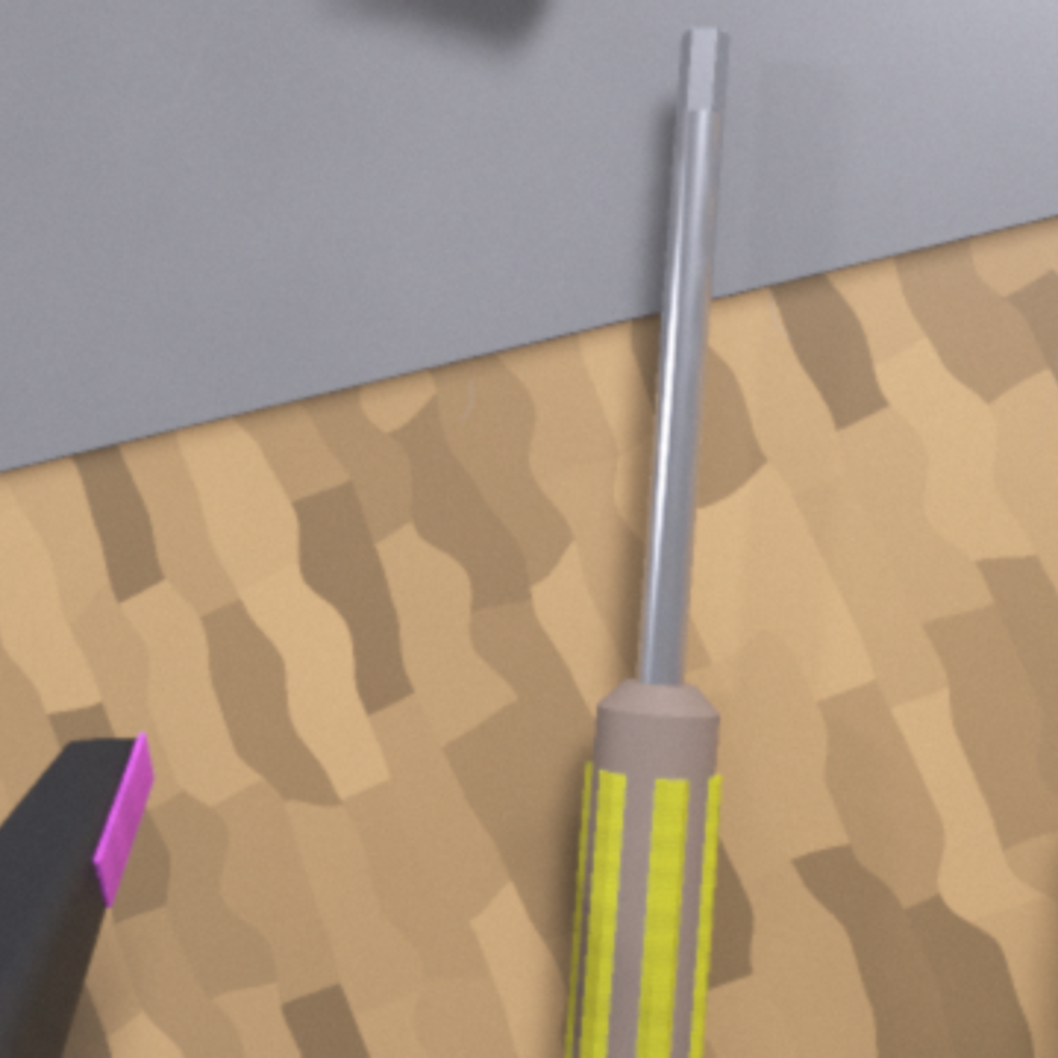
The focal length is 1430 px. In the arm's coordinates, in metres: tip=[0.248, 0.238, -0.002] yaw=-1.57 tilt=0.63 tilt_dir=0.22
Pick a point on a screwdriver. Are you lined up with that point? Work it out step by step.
Screwdriver: at (656, 712)
Spot straight below the gripper: (645, 750)
Error right in the image ~ 0.001 m
Error up in the image ~ 0.004 m
Image right, in the arm's axes = (cos(yaw), sin(yaw)) = (cos(-1.57), sin(-1.57)) = (0.001, -1.000)
Image up, in the arm's axes = (-sin(yaw), cos(yaw)) = (1.000, 0.001)
Move = error right * image right + error up * image up = 0.001 * (0.001, -1.000) + 0.004 * (1.000, 0.001) = (0.004, -0.001) m
New position = tip + move = (0.248, 0.238) + (0.004, -0.001) = (0.252, 0.237) m
Length of the move = sqrt(0.004**2 + (-0.001)**2) = 0.004 m
Lined up (within 0.02 m)? 0.004 < 0.02, so yes
